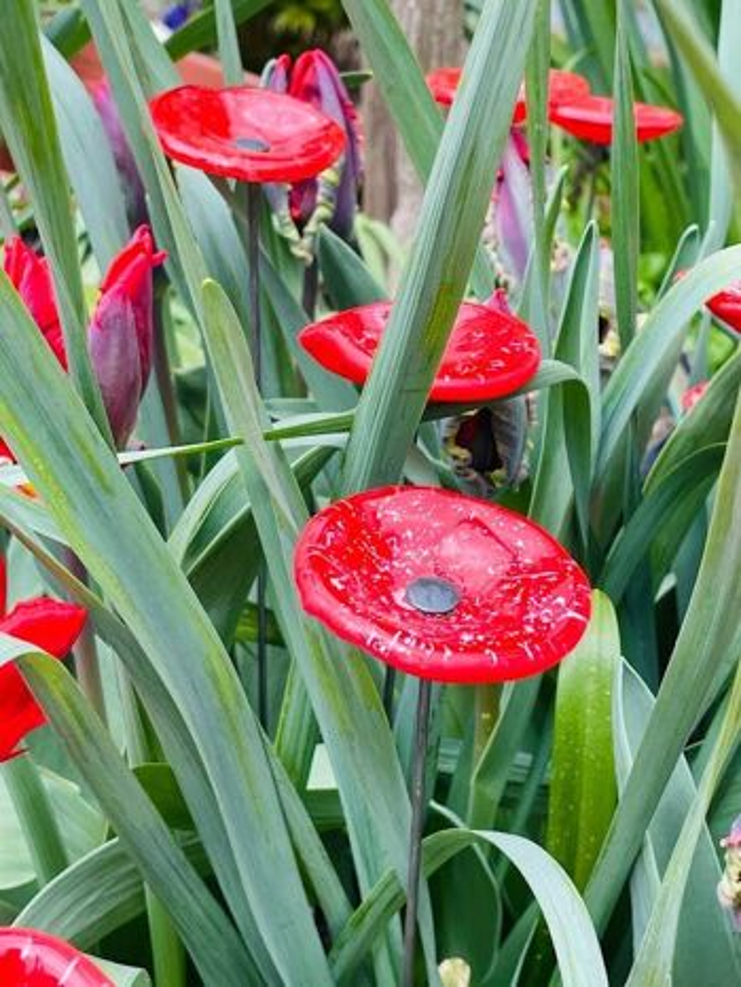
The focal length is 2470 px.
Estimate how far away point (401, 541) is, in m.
0.729
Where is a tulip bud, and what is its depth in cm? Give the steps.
Location: (125, 333)
Edges: (117, 445), (140, 227)
Size in the image = √((140 - 117)² + (445 - 227)²) = 219 px
True size ≈ 7.3 cm
Distance = focal length · true size / size in the image = 2470 · 7.3 / 219 = 82.3 cm
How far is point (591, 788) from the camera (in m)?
0.825
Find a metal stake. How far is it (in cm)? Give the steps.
Location: (257, 373)
Edges: (252, 183), (265, 729)
Size in the image = √((265 - 252)² + (729 - 183)²) = 546 px
True size ≈ 19.8 cm
Distance = focal length · true size / size in the image = 2470 · 19.8 / 546 = 89.6 cm
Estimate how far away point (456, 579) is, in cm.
71.9
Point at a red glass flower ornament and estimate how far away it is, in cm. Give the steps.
Location: (441, 585)
Edges: (297, 547), (587, 619)
Size in the image = √((587 - 297)² + (619 - 547)²) = 299 px
True size ≈ 8.5 cm
Distance = focal length · true size / size in the image = 2470 · 8.5 / 299 = 70.2 cm
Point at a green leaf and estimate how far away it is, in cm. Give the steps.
Location: (585, 746)
Edges: (576, 886), (598, 591)
Size in the image = √((598 - 576)² + (886 - 591)²) = 296 px
True size ≈ 9.9 cm
Distance = focal length · true size / size in the image = 2470 · 9.9 / 296 = 82.6 cm
